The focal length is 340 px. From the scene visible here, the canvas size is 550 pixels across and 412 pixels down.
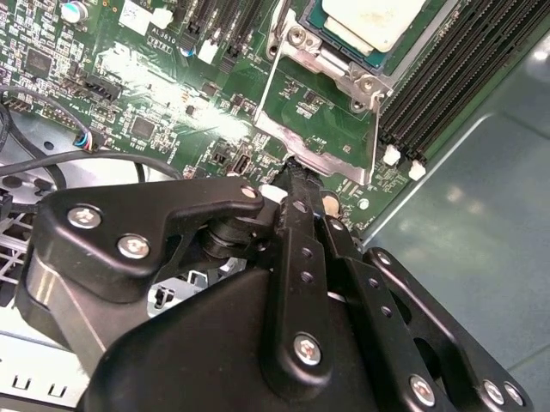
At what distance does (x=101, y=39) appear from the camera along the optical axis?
0.554ft

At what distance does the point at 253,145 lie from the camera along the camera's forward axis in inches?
8.08

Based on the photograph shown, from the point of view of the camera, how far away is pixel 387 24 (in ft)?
0.54

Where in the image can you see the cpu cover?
(318,154)

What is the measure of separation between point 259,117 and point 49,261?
0.474 feet

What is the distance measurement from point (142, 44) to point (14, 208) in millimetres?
128

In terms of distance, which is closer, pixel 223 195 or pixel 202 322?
pixel 202 322

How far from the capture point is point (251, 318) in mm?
72

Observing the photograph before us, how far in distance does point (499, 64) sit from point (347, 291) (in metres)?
0.17

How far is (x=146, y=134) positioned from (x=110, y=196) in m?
0.13

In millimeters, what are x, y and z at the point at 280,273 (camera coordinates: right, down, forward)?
(2, 16, 81)

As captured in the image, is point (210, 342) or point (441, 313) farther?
point (441, 313)

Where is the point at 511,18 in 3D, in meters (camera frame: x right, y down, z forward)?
(0.121, -0.095, 0.171)

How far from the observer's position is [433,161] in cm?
21.3

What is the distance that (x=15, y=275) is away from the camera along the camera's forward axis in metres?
0.18

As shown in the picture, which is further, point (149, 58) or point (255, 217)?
point (149, 58)

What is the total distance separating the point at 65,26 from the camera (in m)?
0.17

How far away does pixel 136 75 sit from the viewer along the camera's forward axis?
0.589 feet
